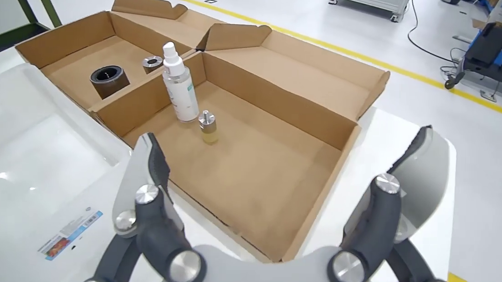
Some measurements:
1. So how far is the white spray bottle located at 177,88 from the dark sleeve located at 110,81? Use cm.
The distance is about 11.8 cm.
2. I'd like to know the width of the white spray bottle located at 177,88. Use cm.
Around 4.1 cm across.
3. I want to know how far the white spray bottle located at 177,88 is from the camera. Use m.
Around 0.335 m.
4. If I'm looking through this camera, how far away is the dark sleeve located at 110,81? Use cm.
I'd estimate 34.6 cm.
